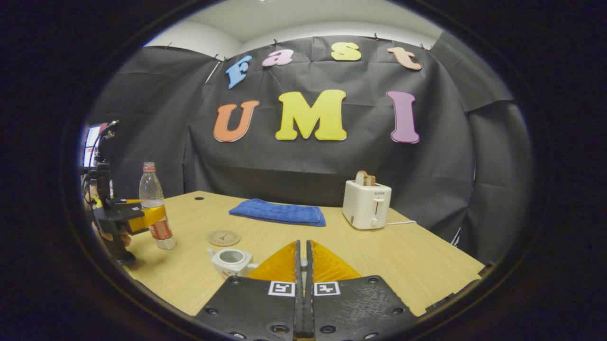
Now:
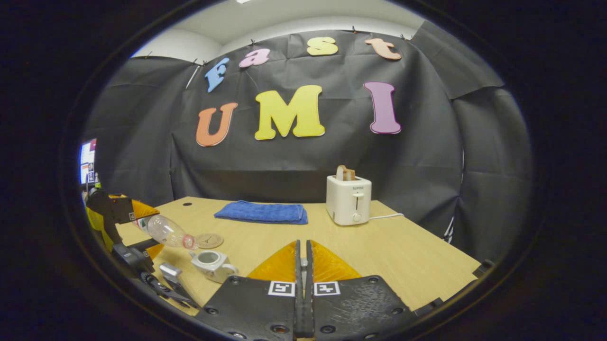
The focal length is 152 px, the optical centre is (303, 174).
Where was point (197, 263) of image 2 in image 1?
[219, 262]
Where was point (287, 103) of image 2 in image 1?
[311, 105]
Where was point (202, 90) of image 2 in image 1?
[223, 86]
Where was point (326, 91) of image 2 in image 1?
[350, 97]
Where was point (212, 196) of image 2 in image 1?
[226, 193]
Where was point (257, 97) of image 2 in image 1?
[280, 97]
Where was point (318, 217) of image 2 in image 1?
[335, 220]
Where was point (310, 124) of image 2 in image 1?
[333, 128]
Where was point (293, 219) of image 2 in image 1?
[311, 221]
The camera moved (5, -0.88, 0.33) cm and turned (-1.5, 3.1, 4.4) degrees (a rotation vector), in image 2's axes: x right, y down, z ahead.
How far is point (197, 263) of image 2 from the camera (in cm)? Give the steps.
Same point in image 1: (219, 262)
Lens distortion: too large to triangulate
Estimated depth: about 16.9 cm
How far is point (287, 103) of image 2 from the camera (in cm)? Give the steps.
Same point in image 1: (311, 105)
Lens distortion: too large to triangulate
Estimated depth: about 66.9 cm
